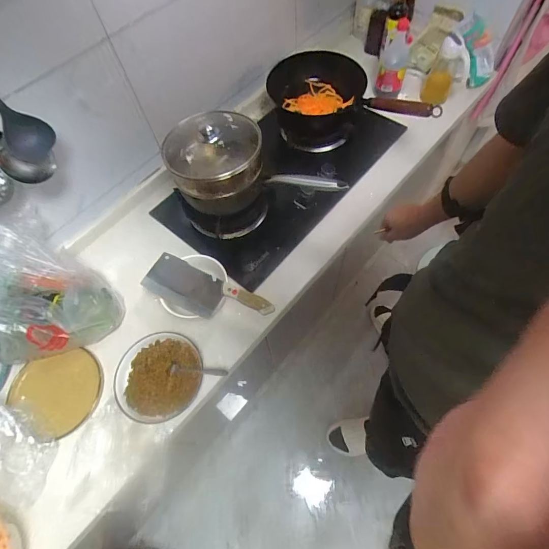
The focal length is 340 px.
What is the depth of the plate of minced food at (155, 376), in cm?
76.8
